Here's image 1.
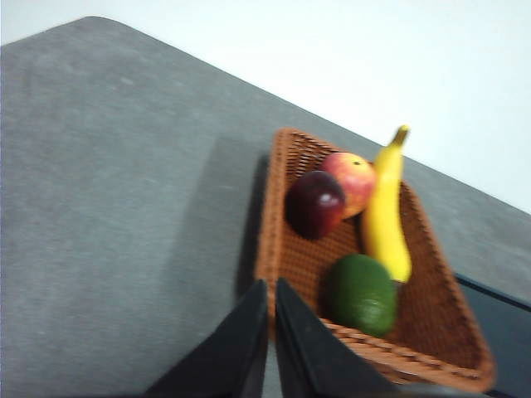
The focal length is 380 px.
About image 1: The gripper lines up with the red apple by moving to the right.
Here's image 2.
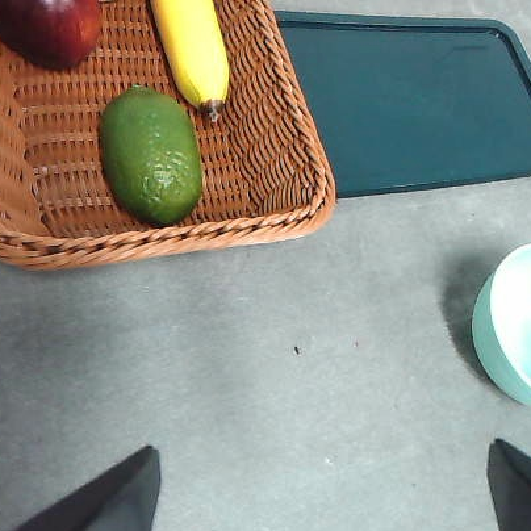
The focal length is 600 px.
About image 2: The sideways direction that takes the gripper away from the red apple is right.
